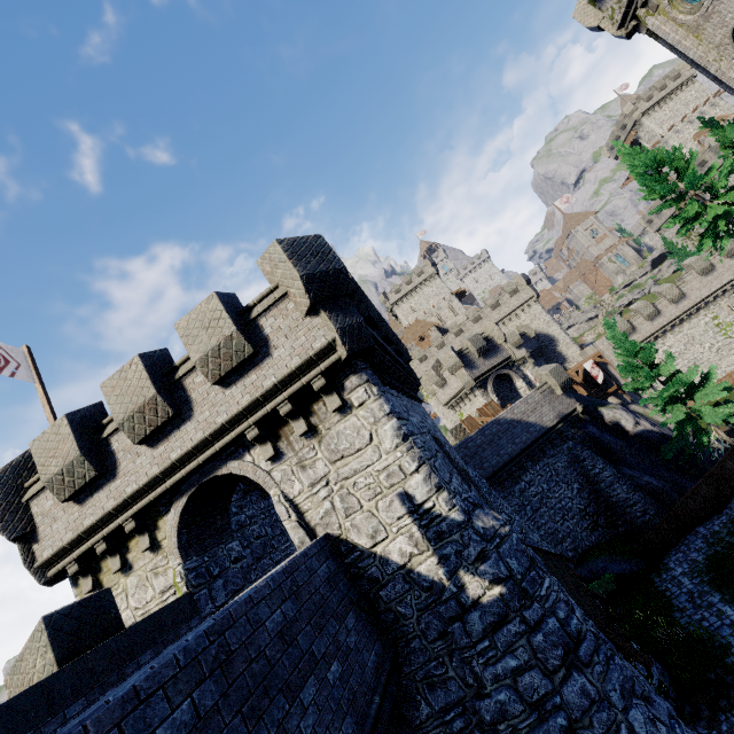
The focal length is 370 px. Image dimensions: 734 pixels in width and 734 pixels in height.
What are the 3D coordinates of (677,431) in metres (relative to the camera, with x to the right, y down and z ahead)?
(18.81, 3.93, 22.25)

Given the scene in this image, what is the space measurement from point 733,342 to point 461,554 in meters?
47.5

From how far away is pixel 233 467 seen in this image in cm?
891

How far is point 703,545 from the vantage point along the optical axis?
17.9m

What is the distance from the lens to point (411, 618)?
7.47 m

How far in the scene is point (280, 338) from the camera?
28.5 feet

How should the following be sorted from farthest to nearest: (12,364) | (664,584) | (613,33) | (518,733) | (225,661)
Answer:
(613,33) > (664,584) > (12,364) > (518,733) > (225,661)

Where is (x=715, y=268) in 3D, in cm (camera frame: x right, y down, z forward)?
(3681, -1037, 3881)

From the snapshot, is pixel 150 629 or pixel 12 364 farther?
pixel 12 364

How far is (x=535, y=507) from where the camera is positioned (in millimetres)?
22625

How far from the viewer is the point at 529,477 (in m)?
23.4

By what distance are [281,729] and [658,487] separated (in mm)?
26539

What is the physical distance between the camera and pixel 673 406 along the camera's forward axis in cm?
2173

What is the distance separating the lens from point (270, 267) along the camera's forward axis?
902 cm

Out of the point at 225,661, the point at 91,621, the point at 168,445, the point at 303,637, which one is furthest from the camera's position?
the point at 168,445

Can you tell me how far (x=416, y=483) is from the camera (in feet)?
25.7

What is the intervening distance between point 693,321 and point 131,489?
5100 centimetres

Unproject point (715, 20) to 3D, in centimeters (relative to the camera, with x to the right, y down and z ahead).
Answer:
(1707, -1702, 1800)

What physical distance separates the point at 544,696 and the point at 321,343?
25.5ft

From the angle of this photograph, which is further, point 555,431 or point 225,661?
point 555,431

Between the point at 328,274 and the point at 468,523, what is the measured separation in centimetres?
627

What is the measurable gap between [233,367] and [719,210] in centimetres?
2906

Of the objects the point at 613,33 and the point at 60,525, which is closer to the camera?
the point at 60,525
